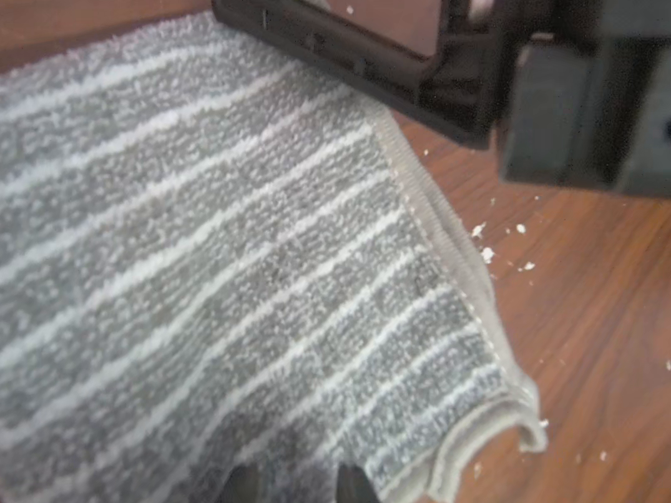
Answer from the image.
What's the spatial distance between the dishcloth at (149, 249) and the spot at pixel (342, 257)? Measure in inches. 2.2
depth of the spot at pixel (129, 192)
Measure in inches. 3.8
Give me the direct distance from the spot at pixel (78, 312) to the spot at pixel (129, 192). Measure in inches. 1.1
Please verify whether the lens is less than 4in from the spot at pixel (530, 217). (Y/N) N
Could you estimate how far the dishcloth at (149, 249) is from the camera? Measure in inches. 3.9
Along the camera's viewing axis, how much farther is the spot at pixel (252, 71) than the spot at pixel (78, 312)? Measure in inches. 1.2
